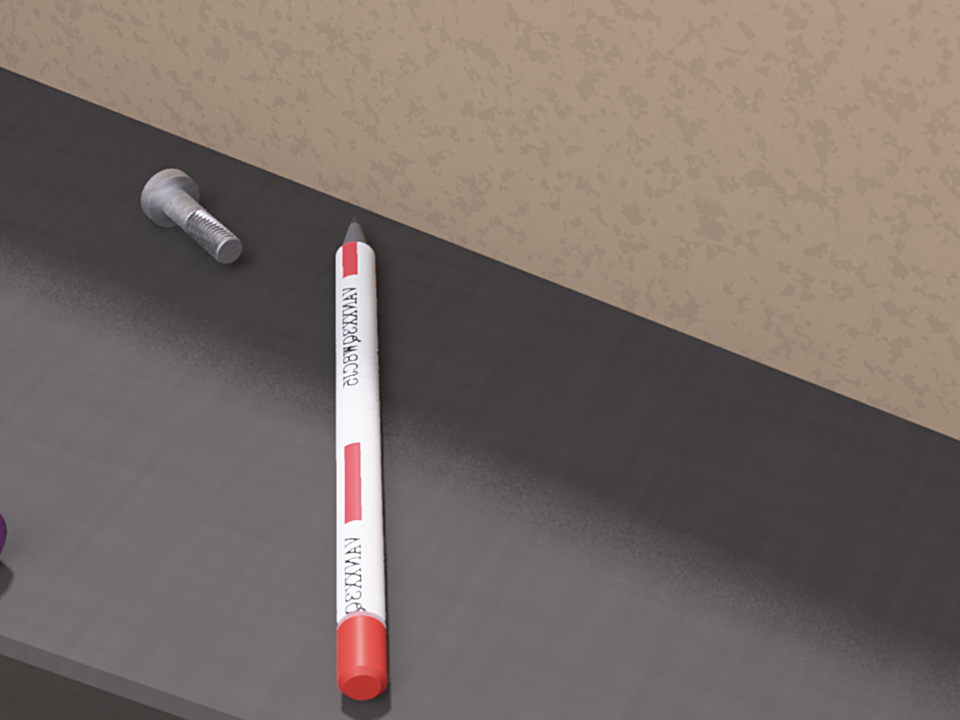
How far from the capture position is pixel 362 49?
38.9 centimetres

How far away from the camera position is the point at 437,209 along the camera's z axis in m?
0.401

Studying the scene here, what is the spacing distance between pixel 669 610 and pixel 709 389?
5.6 cm

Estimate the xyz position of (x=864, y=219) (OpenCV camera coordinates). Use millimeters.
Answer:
(65, -24, 342)

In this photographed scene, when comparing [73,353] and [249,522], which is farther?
[73,353]

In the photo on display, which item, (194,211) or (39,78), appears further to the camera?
(39,78)

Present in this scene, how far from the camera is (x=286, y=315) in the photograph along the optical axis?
0.386m

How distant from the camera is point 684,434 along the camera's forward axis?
358mm

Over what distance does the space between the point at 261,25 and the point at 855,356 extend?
13.5cm

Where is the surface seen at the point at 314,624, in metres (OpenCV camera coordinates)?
(-0.026, 0.042, 0.323)

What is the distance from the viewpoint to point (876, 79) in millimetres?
325

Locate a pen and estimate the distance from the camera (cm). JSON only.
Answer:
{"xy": [359, 475], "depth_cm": 33.9}

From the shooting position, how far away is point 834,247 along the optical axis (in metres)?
0.349

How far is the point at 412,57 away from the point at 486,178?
0.027 m

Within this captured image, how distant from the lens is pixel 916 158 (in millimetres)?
329

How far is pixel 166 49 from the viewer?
42.2 cm

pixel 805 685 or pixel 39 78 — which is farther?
pixel 39 78

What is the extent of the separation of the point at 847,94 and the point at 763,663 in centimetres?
9.3
